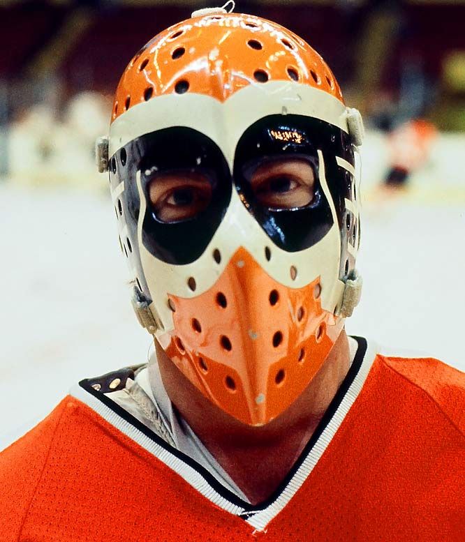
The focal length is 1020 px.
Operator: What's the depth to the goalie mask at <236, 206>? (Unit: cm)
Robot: 67.5 cm
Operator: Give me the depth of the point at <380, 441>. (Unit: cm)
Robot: 71.2 cm
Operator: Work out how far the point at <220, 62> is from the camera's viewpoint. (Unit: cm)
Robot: 69.5 cm
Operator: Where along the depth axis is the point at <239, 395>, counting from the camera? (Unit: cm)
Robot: 67.8 cm
